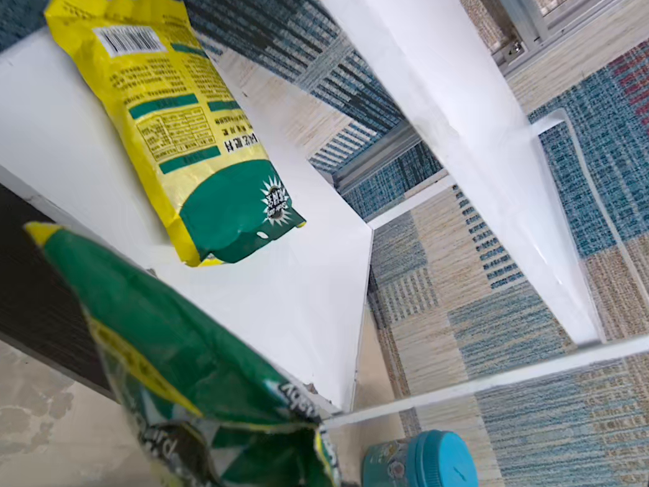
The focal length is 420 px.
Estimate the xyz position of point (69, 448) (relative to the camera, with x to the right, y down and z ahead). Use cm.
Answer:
(-19.7, 14.9, 31.6)

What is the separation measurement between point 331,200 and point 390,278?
0.41 meters

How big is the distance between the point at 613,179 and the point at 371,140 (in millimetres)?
383

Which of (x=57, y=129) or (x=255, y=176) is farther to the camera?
(x=255, y=176)

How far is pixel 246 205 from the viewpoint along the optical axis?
274 millimetres

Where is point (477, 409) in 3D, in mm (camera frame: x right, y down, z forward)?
(241, 247, 643)

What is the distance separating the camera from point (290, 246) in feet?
1.09

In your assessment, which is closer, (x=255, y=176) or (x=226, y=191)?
(x=226, y=191)

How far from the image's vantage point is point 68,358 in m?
0.34

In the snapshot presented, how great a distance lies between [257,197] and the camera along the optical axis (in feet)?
0.93

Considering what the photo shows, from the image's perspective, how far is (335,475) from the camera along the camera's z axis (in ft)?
0.27

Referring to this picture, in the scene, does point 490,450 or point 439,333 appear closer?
point 490,450

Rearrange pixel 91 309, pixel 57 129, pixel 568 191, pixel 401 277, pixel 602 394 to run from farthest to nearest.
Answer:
pixel 401 277, pixel 568 191, pixel 602 394, pixel 57 129, pixel 91 309

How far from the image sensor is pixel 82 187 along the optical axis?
22.3cm

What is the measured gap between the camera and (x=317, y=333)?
31.3 centimetres

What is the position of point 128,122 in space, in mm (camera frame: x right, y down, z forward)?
(-107, -62, 235)

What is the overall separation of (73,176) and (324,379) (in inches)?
7.69

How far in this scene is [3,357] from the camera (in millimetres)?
311

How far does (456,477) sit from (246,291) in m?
0.37

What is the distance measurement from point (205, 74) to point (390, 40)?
0.638 feet

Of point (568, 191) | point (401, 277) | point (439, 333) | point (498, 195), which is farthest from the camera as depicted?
point (401, 277)

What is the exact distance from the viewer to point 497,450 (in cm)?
61.4

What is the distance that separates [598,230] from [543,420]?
262mm
